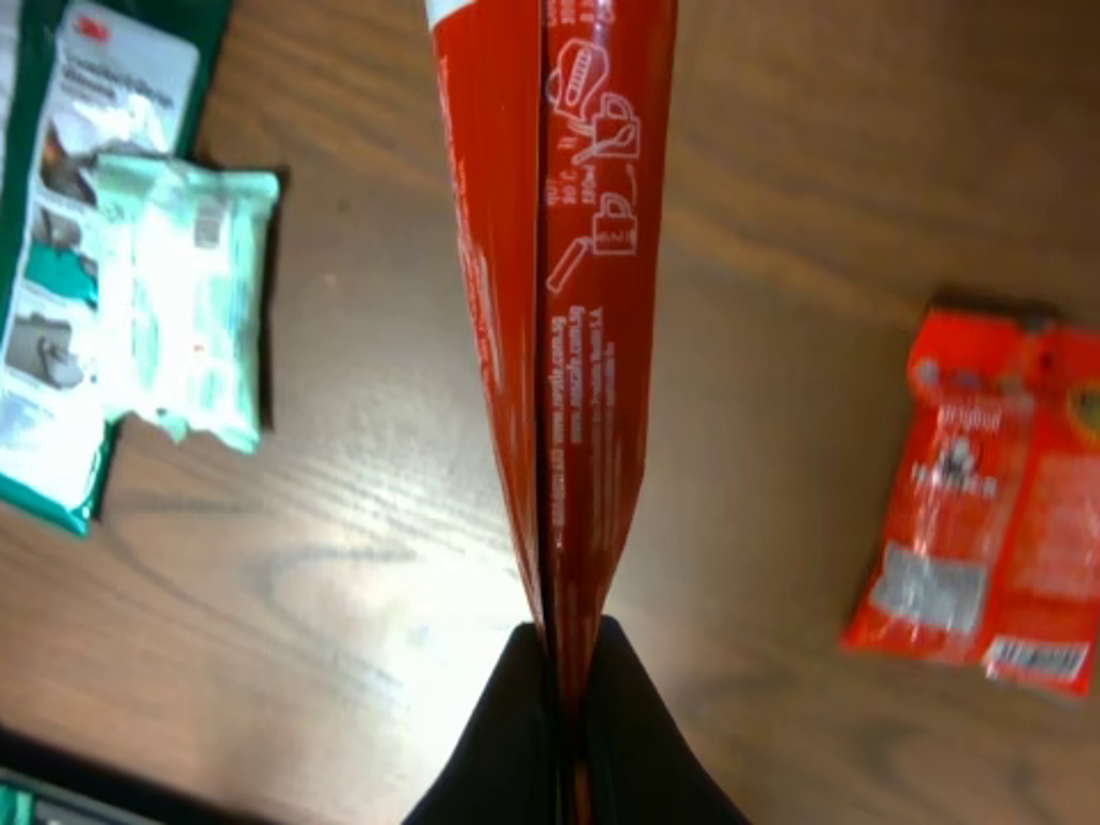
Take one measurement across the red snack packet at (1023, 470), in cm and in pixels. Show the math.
Actual size ≈ 14.9 cm
Edge pixels: (978, 664), (1057, 329)
Apparent size = √((1057 − 978)² + (664 − 329)²) = 344 px
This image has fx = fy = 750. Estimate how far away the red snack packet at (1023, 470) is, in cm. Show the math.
Distance from the camera = focal length × actual size / apparent size = 750 × 14.9 / 344 = 32.5 cm
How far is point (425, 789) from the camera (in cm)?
42.2
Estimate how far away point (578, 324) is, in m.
0.081
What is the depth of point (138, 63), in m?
0.331
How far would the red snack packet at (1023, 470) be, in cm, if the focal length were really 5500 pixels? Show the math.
Distance from the camera = focal length × actual size / apparent size = 5500 × 14.9 / 344 = 238.2 cm
